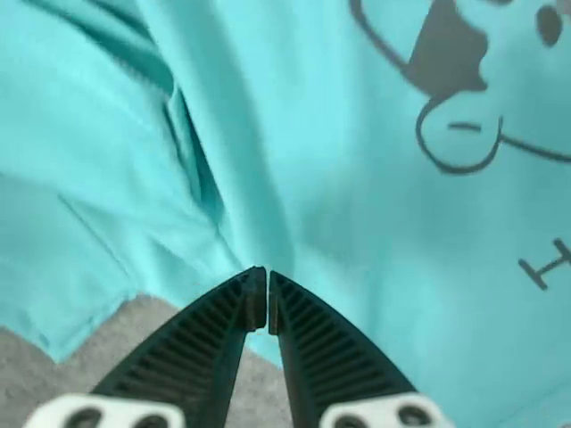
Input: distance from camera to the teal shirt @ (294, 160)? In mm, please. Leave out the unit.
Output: 137
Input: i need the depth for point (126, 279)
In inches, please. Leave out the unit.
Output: 6.4
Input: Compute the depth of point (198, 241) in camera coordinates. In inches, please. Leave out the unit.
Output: 6.0
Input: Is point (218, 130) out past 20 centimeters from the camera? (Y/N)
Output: N.
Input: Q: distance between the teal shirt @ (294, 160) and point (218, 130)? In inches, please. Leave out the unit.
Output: 1.1
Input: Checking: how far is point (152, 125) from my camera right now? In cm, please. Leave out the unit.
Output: 13.4
